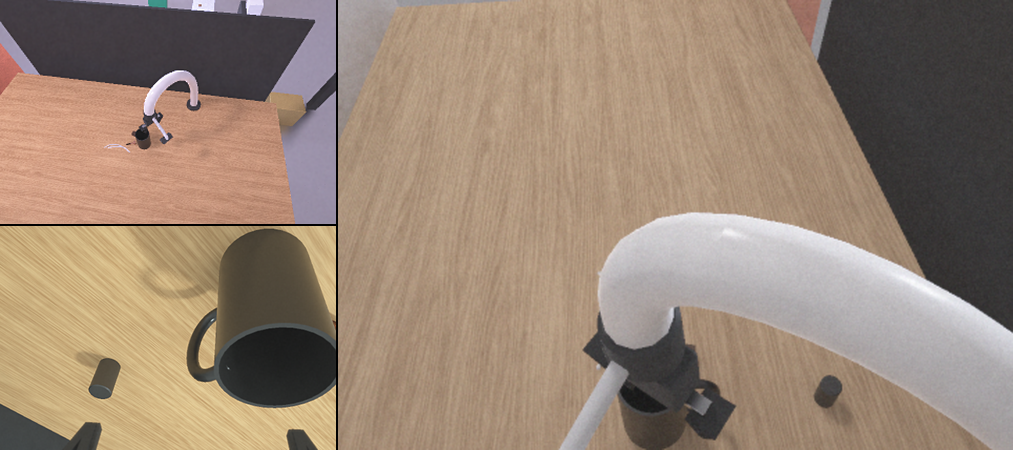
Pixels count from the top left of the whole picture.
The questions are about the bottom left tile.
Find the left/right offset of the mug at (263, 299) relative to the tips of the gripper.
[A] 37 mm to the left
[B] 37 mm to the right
B
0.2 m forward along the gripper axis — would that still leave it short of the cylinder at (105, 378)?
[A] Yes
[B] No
B
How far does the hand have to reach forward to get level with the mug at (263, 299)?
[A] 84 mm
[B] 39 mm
A
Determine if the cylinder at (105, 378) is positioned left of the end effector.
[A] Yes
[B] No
A
